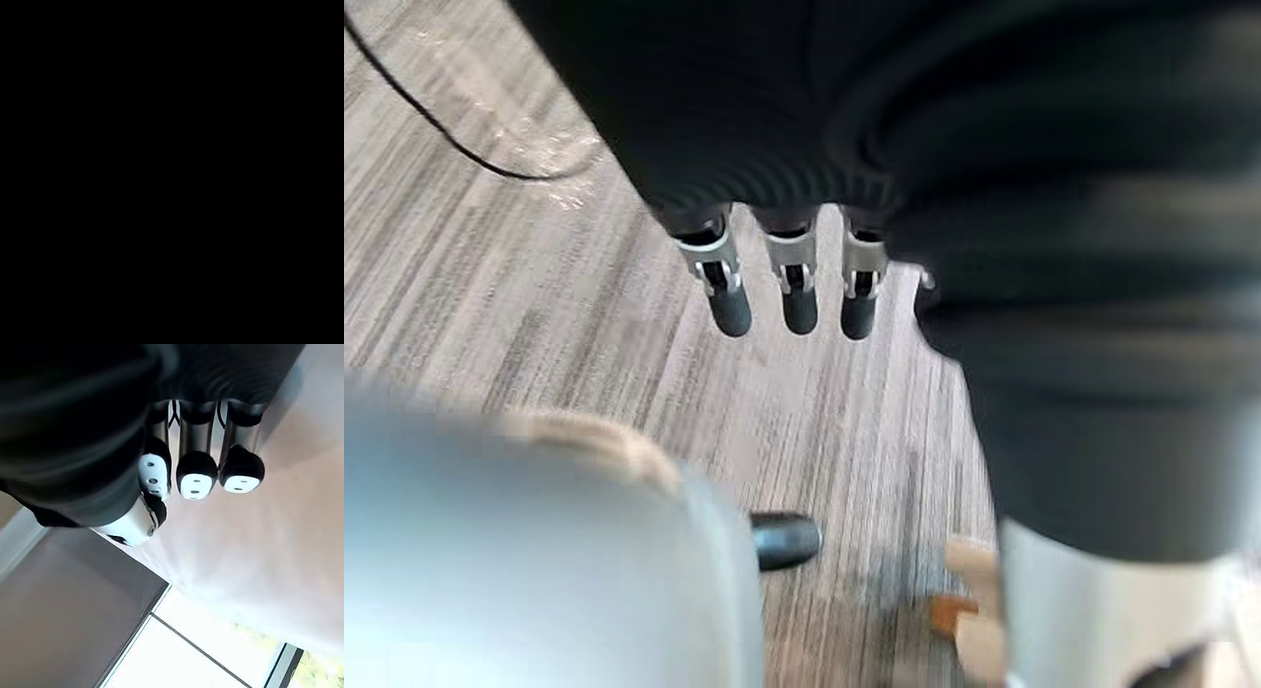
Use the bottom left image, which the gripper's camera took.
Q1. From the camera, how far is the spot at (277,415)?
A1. 0.098 m

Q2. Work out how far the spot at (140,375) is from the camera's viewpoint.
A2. 0.042 m

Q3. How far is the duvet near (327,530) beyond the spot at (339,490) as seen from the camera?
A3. 0.022 m

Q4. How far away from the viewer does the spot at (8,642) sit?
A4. 1.459 m

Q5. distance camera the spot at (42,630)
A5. 1.533 m

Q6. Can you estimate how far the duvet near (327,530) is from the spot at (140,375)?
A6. 0.131 m

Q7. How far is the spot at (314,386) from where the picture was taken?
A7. 0.080 m

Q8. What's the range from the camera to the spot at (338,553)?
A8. 0.131 m

